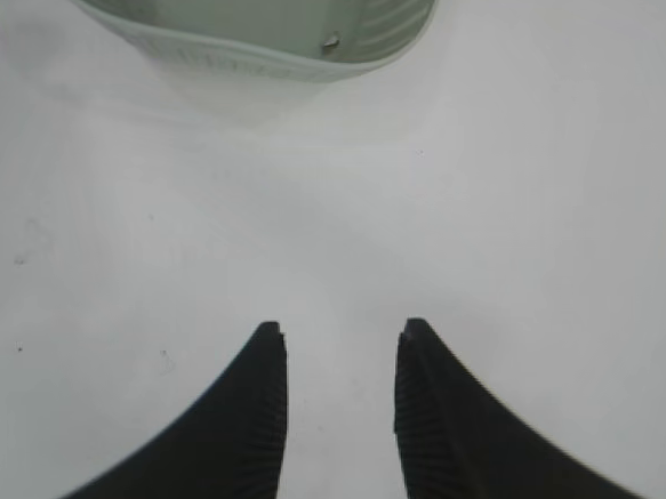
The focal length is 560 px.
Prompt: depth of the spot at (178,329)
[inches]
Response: Approx. 11.8 inches

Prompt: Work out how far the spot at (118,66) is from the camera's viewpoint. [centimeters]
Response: Approx. 28.0 centimeters

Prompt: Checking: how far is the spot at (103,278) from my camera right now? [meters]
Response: Approx. 0.290 meters

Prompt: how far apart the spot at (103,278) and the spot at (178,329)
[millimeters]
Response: Approx. 46 millimeters

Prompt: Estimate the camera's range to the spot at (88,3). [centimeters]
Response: Approx. 20.0 centimeters

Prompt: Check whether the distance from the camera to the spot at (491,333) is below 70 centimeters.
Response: Yes

